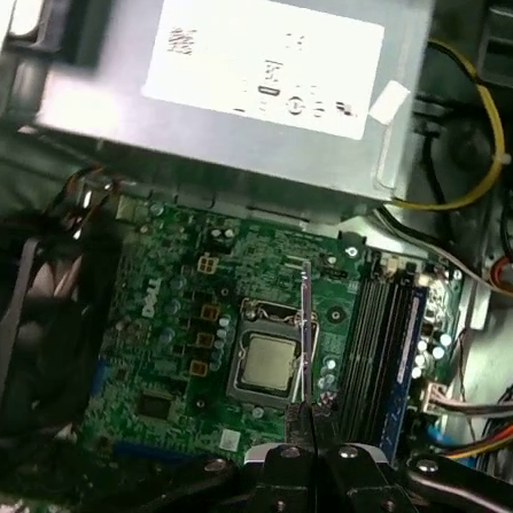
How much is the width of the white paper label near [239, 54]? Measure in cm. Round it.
4 cm
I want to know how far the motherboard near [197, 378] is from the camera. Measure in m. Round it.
0.30 m
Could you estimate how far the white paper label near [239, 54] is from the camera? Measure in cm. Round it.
16 cm
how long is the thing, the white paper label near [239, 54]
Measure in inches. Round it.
3 in
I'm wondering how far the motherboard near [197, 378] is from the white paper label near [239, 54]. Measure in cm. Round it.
21 cm
